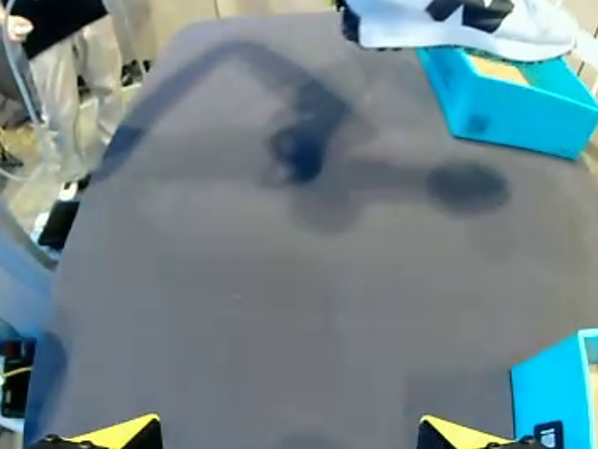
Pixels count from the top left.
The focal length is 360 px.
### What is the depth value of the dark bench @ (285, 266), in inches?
Roughly 17.7 in from the viewpoint.

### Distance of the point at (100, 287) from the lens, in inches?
17.4 in from the camera.

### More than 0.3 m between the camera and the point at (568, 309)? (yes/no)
Yes.

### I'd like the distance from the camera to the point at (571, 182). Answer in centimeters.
54.5 cm.

